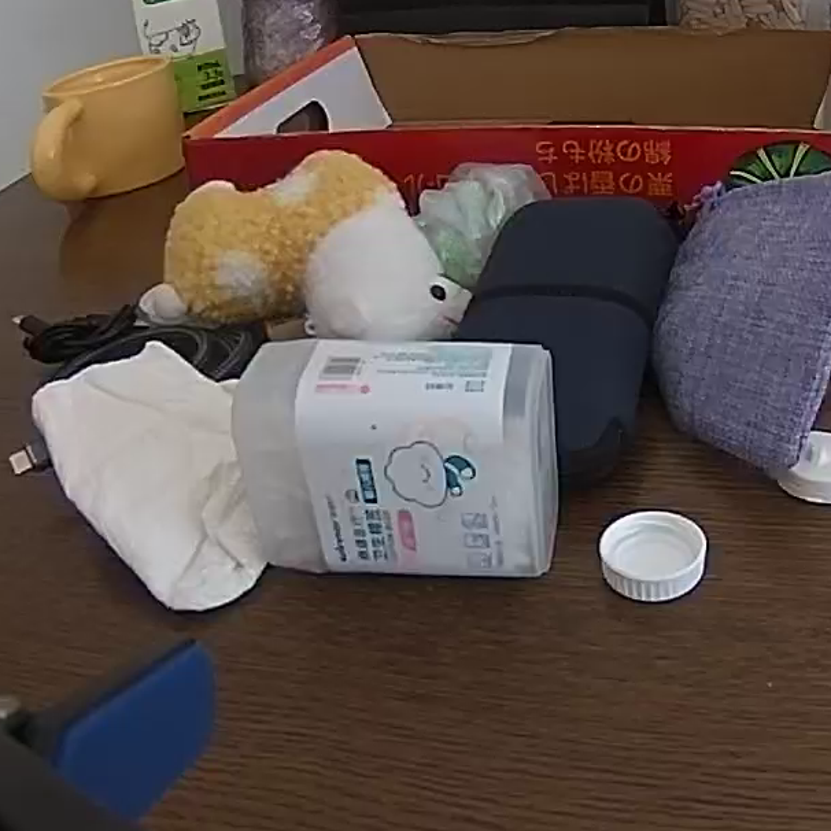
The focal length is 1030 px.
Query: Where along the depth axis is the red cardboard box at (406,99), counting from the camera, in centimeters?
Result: I'd estimate 67.5 centimeters.
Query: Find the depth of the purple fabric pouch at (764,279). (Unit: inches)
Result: Looks like 12.9 inches.
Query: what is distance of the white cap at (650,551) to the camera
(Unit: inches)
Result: Looks like 11.5 inches.
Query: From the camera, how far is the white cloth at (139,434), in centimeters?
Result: Around 32.8 centimeters.
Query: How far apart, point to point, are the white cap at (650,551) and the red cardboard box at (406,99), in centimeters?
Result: Somewhere around 47.6 centimeters.
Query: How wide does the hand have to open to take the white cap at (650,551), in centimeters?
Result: Maybe 3.0 centimeters.
